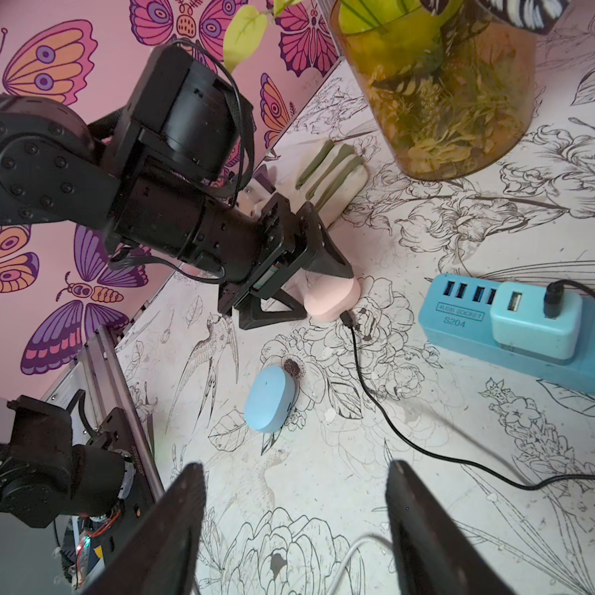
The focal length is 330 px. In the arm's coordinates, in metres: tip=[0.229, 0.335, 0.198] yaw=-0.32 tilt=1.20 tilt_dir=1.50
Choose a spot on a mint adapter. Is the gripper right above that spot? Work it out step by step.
Mint adapter: pixel (534, 325)
Going straight down, the gripper lands at: (447, 535)
Gap right in the picture ≈ 0.084 m
Gap up in the picture ≈ 0.081 m
Picture right, in the arm's axes = (cos(yaw), sin(yaw)) = (cos(-0.32), sin(-0.32)) = (0.949, -0.315)
Picture up, in the arm's axes = (-sin(yaw), cos(yaw)) = (0.315, 0.949)
Move = gap right × picture right + gap up × picture up = 0.084 × (0.949, -0.315) + 0.081 × (0.315, 0.949) = (0.105, 0.050) m
Target = tip + move = (0.229, 0.335) + (0.105, 0.050) = (0.334, 0.385) m
Length of the move = √(0.105² + 0.050²) = 0.116 m
Lined up (within 0.02 m)? 0.116 ≥ 0.02, so no
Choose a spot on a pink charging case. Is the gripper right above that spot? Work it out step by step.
Pink charging case: pixel (329, 303)
Going straight down, the gripper lands at: (447, 535)
Gap right in the picture ≈ -0.058 m
Gap up in the picture ≈ 0.177 m
Picture right, in the arm's axes = (cos(yaw), sin(yaw)) = (cos(-0.32), sin(-0.32)) = (0.949, -0.315)
Picture up, in the arm's axes = (-sin(yaw), cos(yaw)) = (0.315, 0.949)
Move = gap right × picture right + gap up × picture up = -0.058 × (0.949, -0.315) + 0.177 × (0.315, 0.949) = (0.001, 0.186) m
Target = tip + move = (0.229, 0.335) + (0.001, 0.186) = (0.230, 0.521) m
Length of the move = √(0.001² + 0.186²) = 0.186 m
Lined up (within 0.02 m)? 0.186 ≥ 0.02, so no
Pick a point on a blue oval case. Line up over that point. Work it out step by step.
Blue oval case: pixel (270, 399)
Going straight down, the gripper lands at: (447, 535)
Gap right in the picture ≈ -0.126 m
Gap up in the picture ≈ 0.100 m
Picture right, in the arm's axes = (cos(yaw), sin(yaw)) = (cos(-0.32), sin(-0.32)) = (0.949, -0.315)
Picture up, in the arm's axes = (-sin(yaw), cos(yaw)) = (0.315, 0.949)
Move = gap right × picture right + gap up × picture up = -0.126 × (0.949, -0.315) + 0.100 × (0.315, 0.949) = (-0.088, 0.135) m
Target = tip + move = (0.229, 0.335) + (-0.088, 0.135) = (0.141, 0.470) m
Length of the move = √((-0.088)² + 0.135²) = 0.161 m
Lined up already (within 0.02 m)? 0.161 ≥ 0.02, so no
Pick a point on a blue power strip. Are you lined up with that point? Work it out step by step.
Blue power strip: pixel (457, 319)
Going straight down, the gripper lands at: (447, 535)
Gap right in the picture ≈ 0.047 m
Gap up in the picture ≈ 0.122 m
Picture right, in the arm's axes = (cos(yaw), sin(yaw)) = (cos(-0.32), sin(-0.32)) = (0.949, -0.315)
Picture up, in the arm's axes = (-sin(yaw), cos(yaw)) = (0.315, 0.949)
Move = gap right × picture right + gap up × picture up = 0.047 × (0.949, -0.315) + 0.122 × (0.315, 0.949) = (0.083, 0.101) m
Target = tip + move = (0.229, 0.335) + (0.083, 0.101) = (0.312, 0.436) m
Length of the move = √(0.083² + 0.101²) = 0.131 m
Lined up (within 0.02 m)? 0.131 ≥ 0.02, so no
